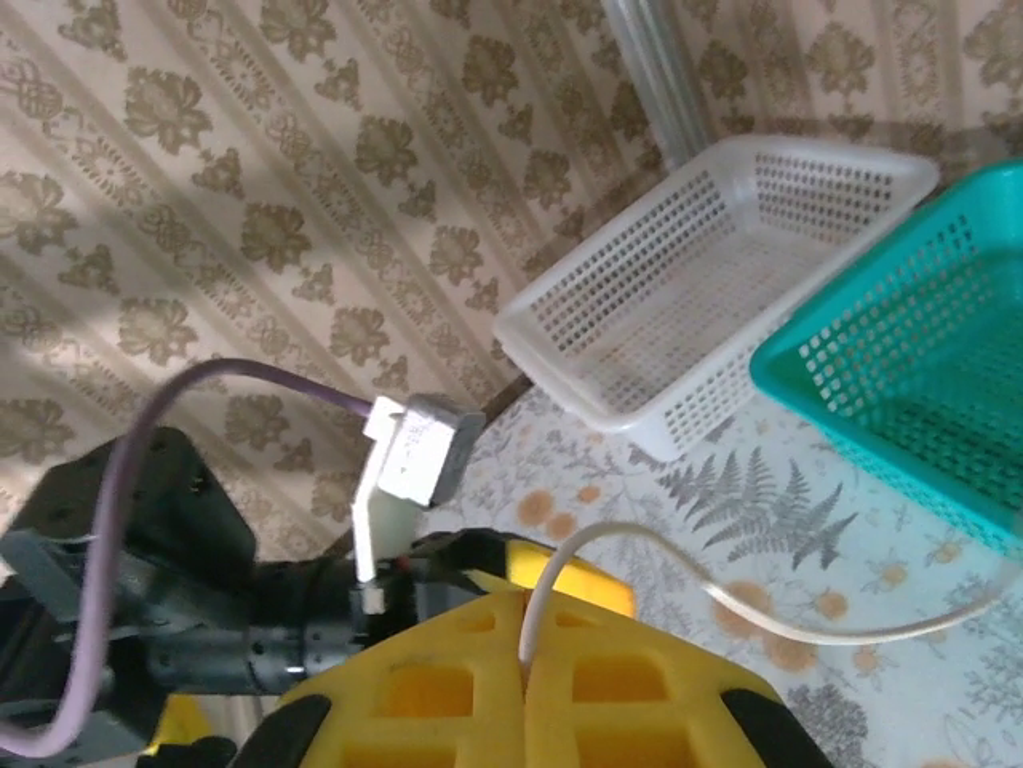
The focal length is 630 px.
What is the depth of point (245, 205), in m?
0.584
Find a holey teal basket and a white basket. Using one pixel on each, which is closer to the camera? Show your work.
Holey teal basket: at (900, 359), depth: about 47.4 cm
White basket: at (641, 328), depth: about 68.9 cm
Compare the depths: 47.4 < 68.9
Closer to the camera: holey teal basket
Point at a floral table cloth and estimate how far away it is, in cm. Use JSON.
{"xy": [796, 528], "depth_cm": 44.9}
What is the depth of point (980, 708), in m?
0.331
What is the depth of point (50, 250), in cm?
52.4
